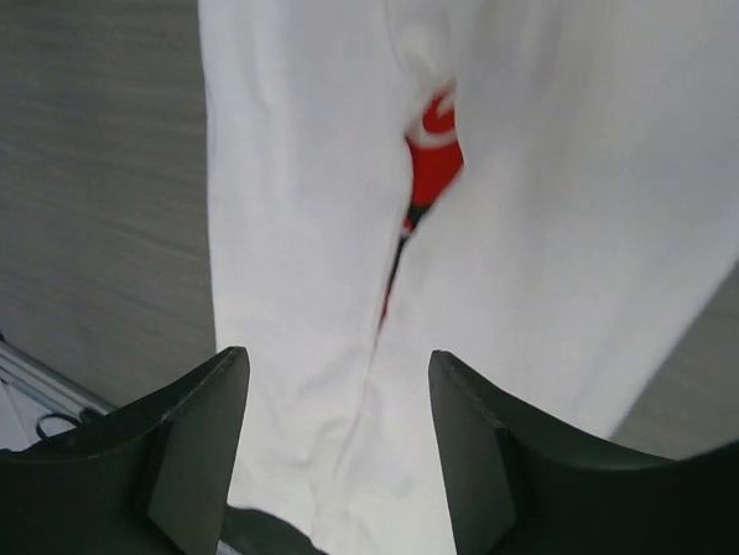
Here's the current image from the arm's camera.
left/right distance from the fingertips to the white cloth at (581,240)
98 millimetres right
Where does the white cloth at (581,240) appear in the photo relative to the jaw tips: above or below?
above
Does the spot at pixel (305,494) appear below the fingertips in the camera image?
yes
